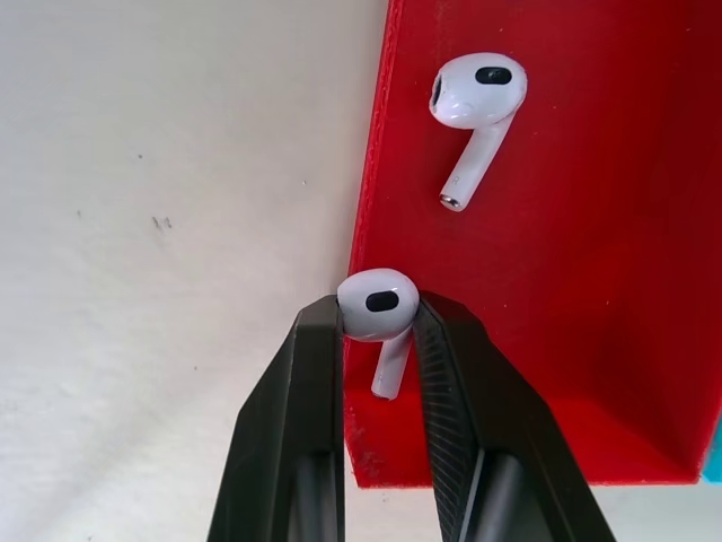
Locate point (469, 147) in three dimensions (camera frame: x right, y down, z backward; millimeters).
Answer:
(28, -31, -110)

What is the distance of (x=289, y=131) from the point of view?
0.116 m

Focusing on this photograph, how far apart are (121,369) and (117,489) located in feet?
0.135

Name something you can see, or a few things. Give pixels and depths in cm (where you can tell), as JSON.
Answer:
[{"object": "red tray", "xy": [540, 373]}, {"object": "earbuds", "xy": [377, 306], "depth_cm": 9.5}]

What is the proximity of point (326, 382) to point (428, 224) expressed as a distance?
6.7 centimetres

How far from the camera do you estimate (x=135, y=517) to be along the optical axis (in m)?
0.142

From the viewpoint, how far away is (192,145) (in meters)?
0.114

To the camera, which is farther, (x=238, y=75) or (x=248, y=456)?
(x=238, y=75)

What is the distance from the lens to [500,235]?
0.129 metres

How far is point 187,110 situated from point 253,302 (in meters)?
0.053

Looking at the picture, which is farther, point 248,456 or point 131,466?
point 131,466

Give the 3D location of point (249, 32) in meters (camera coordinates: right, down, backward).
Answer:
(-0.026, -0.059, -0.109)

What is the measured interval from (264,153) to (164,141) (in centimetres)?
2.5

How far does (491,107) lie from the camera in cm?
10.0

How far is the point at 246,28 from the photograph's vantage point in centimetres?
10.9

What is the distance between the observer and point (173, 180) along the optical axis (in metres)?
0.116

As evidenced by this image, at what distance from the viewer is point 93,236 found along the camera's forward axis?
0.116 metres

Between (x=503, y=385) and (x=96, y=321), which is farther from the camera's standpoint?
(x=96, y=321)
